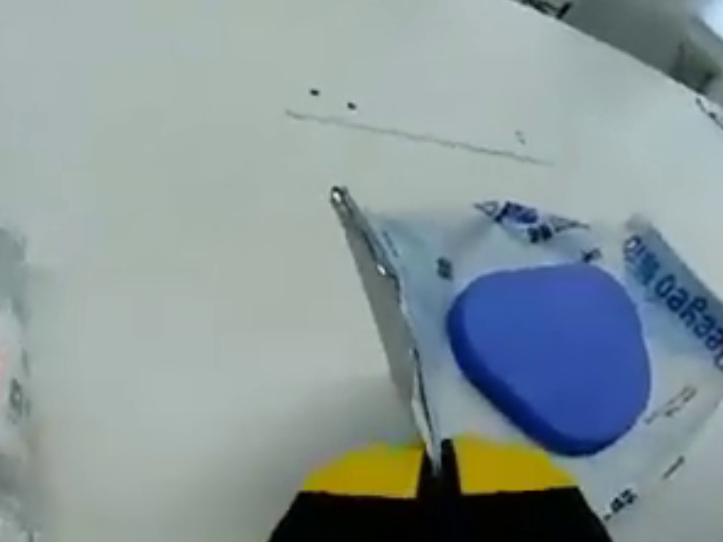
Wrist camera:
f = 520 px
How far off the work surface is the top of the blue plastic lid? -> It reaches 117 mm.
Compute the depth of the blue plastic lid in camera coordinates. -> 166 mm.
